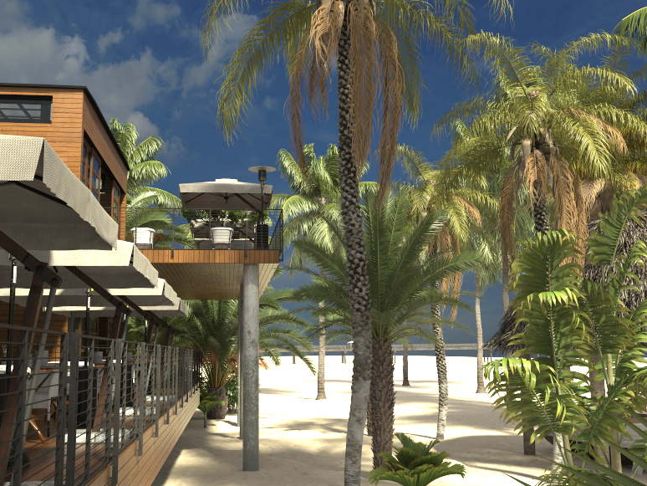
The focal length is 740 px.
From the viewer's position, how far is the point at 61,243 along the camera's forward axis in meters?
5.77

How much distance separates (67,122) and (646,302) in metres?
13.2

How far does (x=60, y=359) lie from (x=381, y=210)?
1169cm

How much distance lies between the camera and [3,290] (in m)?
9.84

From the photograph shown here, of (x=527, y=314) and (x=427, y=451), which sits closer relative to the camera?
(x=527, y=314)

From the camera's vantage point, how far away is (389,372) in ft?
52.4

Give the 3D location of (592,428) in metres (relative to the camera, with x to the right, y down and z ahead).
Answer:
(3.12, 2.15, 8.59)

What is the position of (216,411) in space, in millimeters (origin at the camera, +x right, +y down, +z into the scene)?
(-4480, 7064, 31276)

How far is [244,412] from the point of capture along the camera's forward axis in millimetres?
17531

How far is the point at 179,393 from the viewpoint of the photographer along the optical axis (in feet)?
47.7

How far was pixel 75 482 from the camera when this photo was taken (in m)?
4.70

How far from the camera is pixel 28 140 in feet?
11.4

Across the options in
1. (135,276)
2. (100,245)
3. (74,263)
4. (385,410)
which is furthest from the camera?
(385,410)

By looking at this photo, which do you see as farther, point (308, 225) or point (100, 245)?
point (308, 225)

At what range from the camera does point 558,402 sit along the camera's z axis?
25.6ft

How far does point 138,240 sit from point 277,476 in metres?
6.85

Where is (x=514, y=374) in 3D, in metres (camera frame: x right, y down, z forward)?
(2.06, 1.41, 7.99)

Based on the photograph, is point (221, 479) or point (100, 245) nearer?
point (100, 245)

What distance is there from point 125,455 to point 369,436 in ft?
58.5

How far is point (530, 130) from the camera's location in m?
14.6

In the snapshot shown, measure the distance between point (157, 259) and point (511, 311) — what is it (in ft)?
29.2

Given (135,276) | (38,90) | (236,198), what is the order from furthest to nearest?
1. (236,198)
2. (38,90)
3. (135,276)

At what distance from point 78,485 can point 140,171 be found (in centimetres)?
3671
